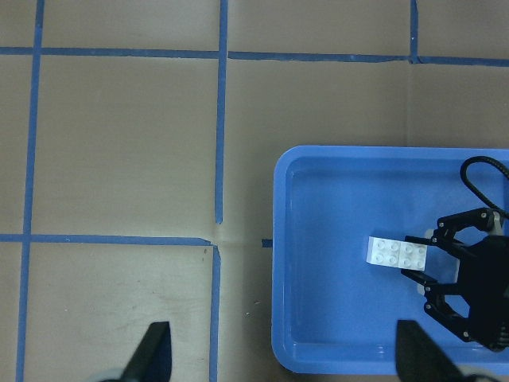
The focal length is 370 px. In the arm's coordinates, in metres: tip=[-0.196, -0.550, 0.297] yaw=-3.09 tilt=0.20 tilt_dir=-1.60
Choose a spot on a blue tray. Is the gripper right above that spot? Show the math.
Blue tray: at (338, 304)
Going straight down, the gripper lands at: (265, 260)
Offset right in the image ~ 0.089 m
Offset up in the image ~ -0.057 m
Image right, in the arm's axes = (cos(yaw), sin(yaw)) = (cos(-3.09), sin(-3.09)) = (-0.999, -0.052)
Image up, in the arm's axes = (-sin(yaw), cos(yaw)) = (0.052, -0.999)
Move = offset right * image right + offset up * image up = 0.089 * (-0.999, -0.052) + (-0.057) * (0.052, -0.999) = (-0.092, 0.052) m
Goal = tip + move = (-0.196, -0.550) + (-0.092, 0.052) = (-0.288, -0.498) m
Distance to move = sqrt((-0.092)**2 + 0.052**2) = 0.106 m
Lined up (within 0.02 m)? 0.106 >= 0.02, so no
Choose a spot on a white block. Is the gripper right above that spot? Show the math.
White block: at (386, 252)
Going straight down, the gripper lands at: (265, 260)
Offset right in the image ~ 0.145 m
Offset up in the image ~ 0.008 m
Image right, in the arm's axes = (cos(yaw), sin(yaw)) = (cos(-3.09), sin(-3.09)) = (-0.999, -0.052)
Image up, in the arm's axes = (-sin(yaw), cos(yaw)) = (0.052, -0.999)
Move = offset right * image right + offset up * image up = 0.145 * (-0.999, -0.052) + 0.008 * (0.052, -0.999) = (-0.144, -0.016) m
Goal = tip + move = (-0.196, -0.550) + (-0.144, -0.016) = (-0.340, -0.566) m
Distance to move = sqrt((-0.144)**2 + (-0.016)**2) = 0.145 m
Lined up (within 0.02 m)? 0.145 >= 0.02, so no
